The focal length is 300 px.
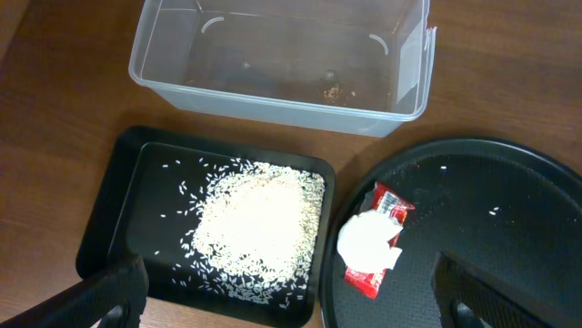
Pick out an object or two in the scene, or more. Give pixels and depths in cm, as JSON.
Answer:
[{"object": "red-printed wrapper", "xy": [365, 281], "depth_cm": 34.1}]

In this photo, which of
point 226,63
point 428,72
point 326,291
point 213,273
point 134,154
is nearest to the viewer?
point 428,72

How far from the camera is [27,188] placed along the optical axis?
0.389 m

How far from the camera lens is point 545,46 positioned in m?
0.416

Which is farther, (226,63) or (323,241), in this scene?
(226,63)

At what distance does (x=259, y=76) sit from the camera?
0.416 metres

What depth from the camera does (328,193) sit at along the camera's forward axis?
35.7 centimetres

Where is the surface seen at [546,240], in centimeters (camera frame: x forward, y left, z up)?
(35.3, -30.8, -9.2)

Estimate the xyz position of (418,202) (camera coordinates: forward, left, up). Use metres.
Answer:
(0.367, -0.158, -0.047)

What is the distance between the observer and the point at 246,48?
1.399 feet

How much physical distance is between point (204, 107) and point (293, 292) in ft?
0.824

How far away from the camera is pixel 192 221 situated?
371mm

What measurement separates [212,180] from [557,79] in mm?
490

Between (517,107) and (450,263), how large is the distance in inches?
16.48

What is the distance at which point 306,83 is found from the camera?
410 millimetres

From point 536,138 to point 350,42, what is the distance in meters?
0.279

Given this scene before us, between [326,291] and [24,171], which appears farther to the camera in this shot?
[24,171]

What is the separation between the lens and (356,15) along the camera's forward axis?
1.411 ft
